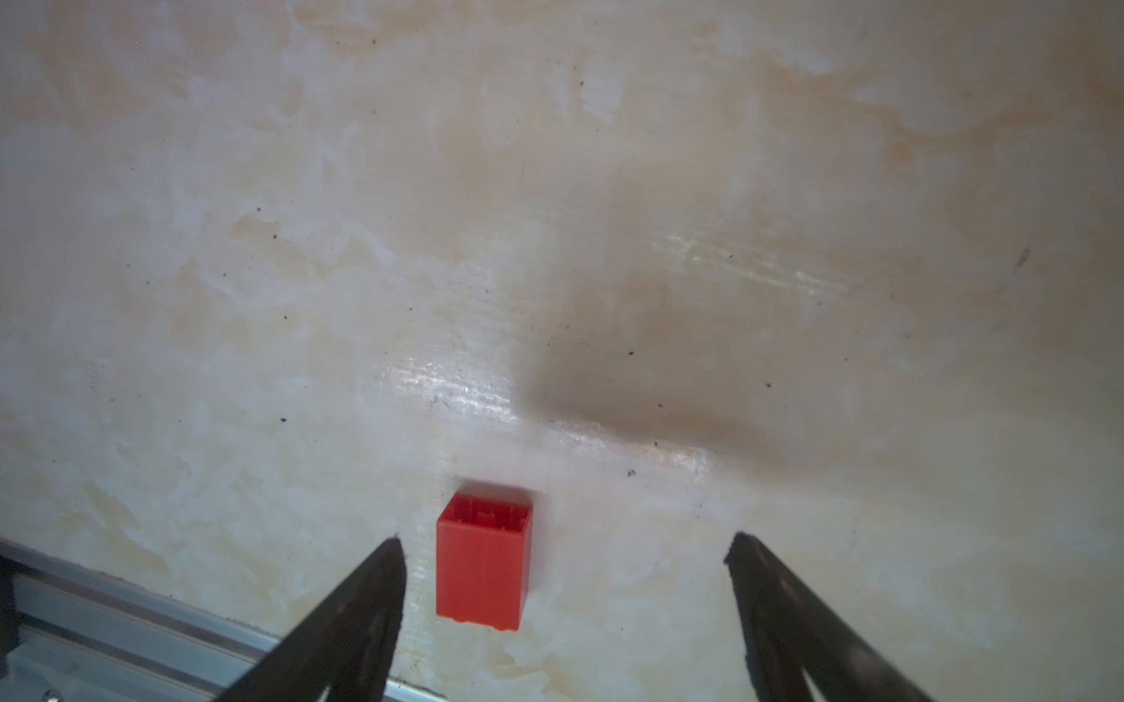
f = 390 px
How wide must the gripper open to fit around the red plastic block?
It measures about 33 millimeters.
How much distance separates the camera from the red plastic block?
I'd estimate 138 millimeters.
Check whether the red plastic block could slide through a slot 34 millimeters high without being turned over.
yes
